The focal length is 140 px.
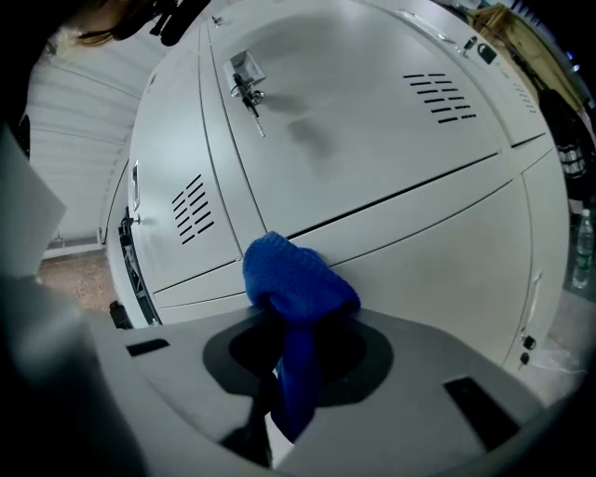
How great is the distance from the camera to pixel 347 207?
0.098 meters

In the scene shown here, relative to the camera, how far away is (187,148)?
0.129 meters

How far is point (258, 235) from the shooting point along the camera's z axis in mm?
116

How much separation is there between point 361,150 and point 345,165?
1.7 cm

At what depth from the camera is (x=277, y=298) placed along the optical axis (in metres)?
0.085

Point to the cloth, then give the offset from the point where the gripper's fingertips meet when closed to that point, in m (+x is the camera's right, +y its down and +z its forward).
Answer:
(296,289), offset (0.005, -0.022, -0.029)

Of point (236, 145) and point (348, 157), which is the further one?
point (236, 145)

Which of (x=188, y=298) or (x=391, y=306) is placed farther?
(x=188, y=298)

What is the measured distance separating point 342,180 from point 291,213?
45mm

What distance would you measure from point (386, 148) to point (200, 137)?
190 millimetres

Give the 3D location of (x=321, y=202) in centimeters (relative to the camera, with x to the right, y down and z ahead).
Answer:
(1.6, -2.4, 10.2)

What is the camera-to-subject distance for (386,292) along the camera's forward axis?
0.314 feet

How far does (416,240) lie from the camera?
87 mm

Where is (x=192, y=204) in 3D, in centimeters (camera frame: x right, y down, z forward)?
(-12.3, -3.5, 13.5)

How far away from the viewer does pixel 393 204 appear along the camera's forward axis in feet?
0.293

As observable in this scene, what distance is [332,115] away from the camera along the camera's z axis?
9.2cm

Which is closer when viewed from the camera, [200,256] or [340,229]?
[340,229]

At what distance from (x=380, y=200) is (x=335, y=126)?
0.222 ft
